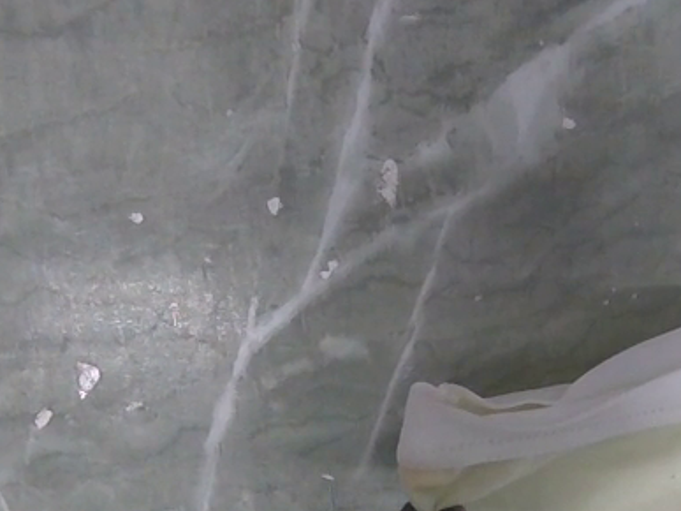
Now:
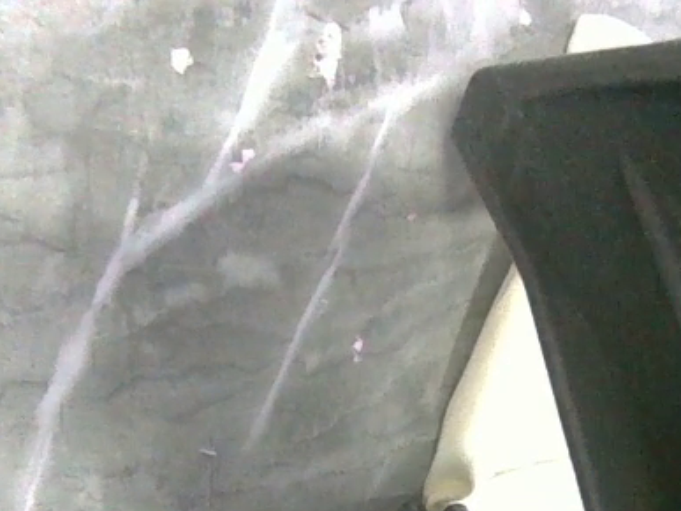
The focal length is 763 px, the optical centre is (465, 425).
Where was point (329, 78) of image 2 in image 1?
[391, 201]
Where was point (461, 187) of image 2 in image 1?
[523, 271]
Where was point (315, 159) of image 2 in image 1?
[387, 262]
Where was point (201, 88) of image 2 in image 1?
[291, 223]
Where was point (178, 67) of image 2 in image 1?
[273, 211]
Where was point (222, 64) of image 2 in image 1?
[305, 204]
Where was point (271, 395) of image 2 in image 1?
[373, 437]
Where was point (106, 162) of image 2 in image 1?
[231, 282]
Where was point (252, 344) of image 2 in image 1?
[352, 400]
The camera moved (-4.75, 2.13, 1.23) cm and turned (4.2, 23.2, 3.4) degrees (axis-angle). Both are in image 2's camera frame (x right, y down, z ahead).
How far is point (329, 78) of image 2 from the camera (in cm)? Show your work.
Same point in image 1: (391, 201)
Lens distortion: small
Corrected for the turn = (391, 201) rotated by (-4.2, -23.2, -3.4) degrees = (38, 250)
Disparity in x = 38 - 329 = -291 px
Pixels from centre = 38 - 465 = -427 px
Depth = (focal length × move right - pixels from centre × move ahead) / disparity = (763 × (-4.75) - (-427) × 1.23) / (-291) = (-3624.25 - (-525.21)) / (-291) = -3099.04 / (-291) = 10.6 cm
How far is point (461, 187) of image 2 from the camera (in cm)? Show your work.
Same point in image 1: (523, 271)
Lens distortion: small
Corrected for the turn = (523, 271) rotated by (-4.2, -23.2, -3.4) degrees = (198, 329)
Disparity in x = 198 - 461 = -263 px
Pixels from centre = 198 - 465 = -267 px
Depth = (focal length × move right - pixels from centre × move ahead) / disparity = (763 × (-4.75) - (-267) × 1.23) / (-263) = (-3624.25 - (-328.41)) / (-263) = -3295.84 / (-263) = 12.5 cm
